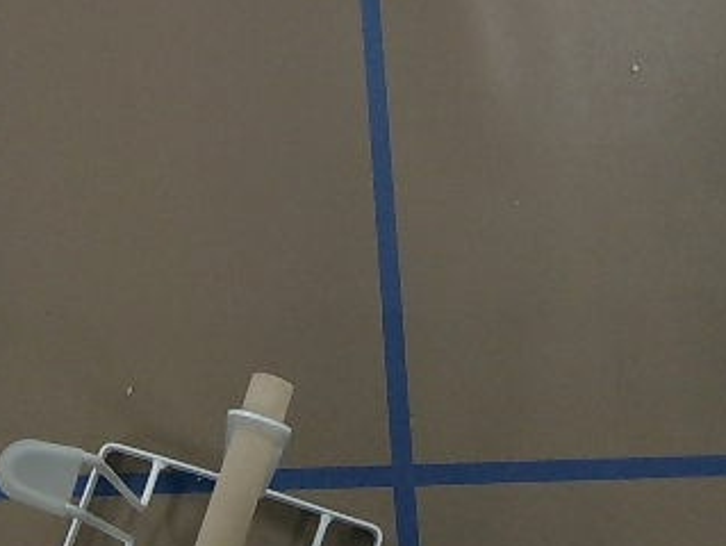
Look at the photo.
Q: What depth would a depth sensor at the camera report for the point at 242,474?
A: 0.309 metres
B: 0.088 metres
C: 0.165 metres
D: 0.578 metres
A: A
Q: For this image, determine the depth of the point at 194,180.
A: 0.524 metres
B: 0.312 metres
A: A
Q: Would you say the point at 451,428 lies more than 0.7 metres from where the camera is?
A: No
B: Yes
A: A
Q: What is the distance between the camera and the point at 89,121?
A: 0.113 metres
B: 0.527 metres
C: 0.244 metres
D: 0.052 metres
A: B
